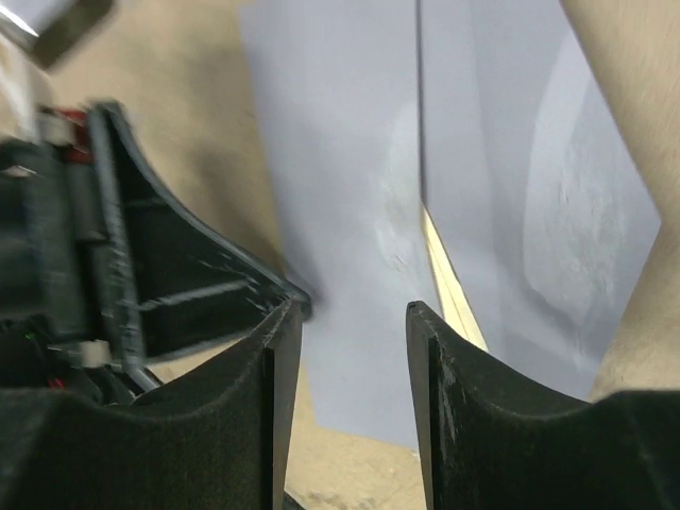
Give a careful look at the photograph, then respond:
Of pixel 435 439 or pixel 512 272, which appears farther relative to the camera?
pixel 512 272

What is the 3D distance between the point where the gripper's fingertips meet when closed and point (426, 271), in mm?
65

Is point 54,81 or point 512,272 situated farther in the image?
point 54,81

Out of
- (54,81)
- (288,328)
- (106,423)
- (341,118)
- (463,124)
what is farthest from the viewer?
(54,81)

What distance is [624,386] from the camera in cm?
16.3

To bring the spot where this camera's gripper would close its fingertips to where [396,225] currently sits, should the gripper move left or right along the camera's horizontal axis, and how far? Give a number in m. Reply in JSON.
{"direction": "right", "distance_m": 0.021}

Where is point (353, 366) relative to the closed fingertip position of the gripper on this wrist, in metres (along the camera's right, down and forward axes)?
(0.003, 0.029, 0.088)

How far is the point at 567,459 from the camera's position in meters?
0.043

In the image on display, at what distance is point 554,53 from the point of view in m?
0.152

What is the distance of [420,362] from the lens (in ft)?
0.392

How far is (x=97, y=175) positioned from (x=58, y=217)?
2.0 centimetres

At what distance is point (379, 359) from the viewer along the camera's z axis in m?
0.225

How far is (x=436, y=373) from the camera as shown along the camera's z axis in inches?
3.85

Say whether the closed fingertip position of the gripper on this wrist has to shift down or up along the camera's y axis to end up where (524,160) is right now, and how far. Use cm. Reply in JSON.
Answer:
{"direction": "up", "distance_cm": 6.2}

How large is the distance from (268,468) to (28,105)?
14.6 centimetres

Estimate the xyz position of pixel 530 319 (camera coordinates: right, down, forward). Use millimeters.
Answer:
(75, 25, 177)

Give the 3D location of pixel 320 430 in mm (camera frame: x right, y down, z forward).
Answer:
(-11, 101, 264)

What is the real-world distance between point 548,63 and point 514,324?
0.097 m

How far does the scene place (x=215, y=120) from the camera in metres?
0.251

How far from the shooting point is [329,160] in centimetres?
21.5

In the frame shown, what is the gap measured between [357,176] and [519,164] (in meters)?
0.071

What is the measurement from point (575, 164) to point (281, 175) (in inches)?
5.34

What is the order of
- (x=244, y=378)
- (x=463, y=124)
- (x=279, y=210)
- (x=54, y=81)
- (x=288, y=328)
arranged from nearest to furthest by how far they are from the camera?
(x=244, y=378), (x=288, y=328), (x=463, y=124), (x=279, y=210), (x=54, y=81)

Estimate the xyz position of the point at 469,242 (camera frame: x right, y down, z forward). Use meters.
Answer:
(0.052, -0.005, 0.185)

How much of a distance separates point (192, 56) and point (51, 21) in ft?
0.287

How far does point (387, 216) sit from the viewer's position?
0.204 meters

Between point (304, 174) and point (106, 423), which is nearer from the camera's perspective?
point (106, 423)
